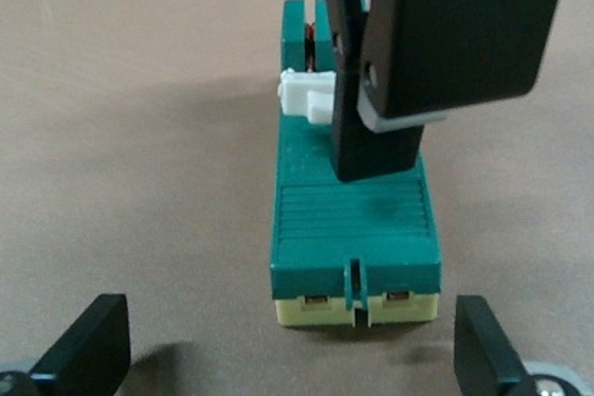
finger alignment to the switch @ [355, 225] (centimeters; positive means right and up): [+2, +4]
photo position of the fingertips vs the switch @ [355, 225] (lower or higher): lower
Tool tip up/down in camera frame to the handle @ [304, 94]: up
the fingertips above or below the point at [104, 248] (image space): below
